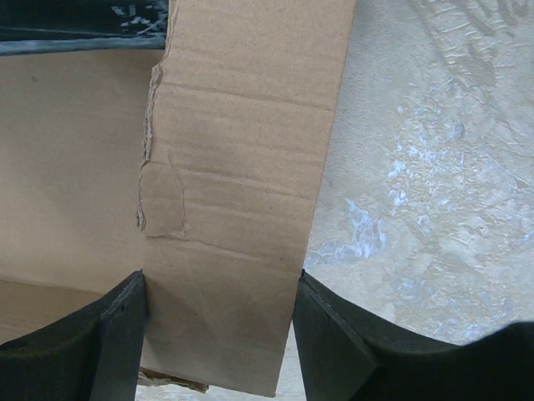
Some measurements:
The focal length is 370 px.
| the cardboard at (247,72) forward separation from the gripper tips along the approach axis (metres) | 0.028 |
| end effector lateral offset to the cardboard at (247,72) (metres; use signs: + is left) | -0.009 |
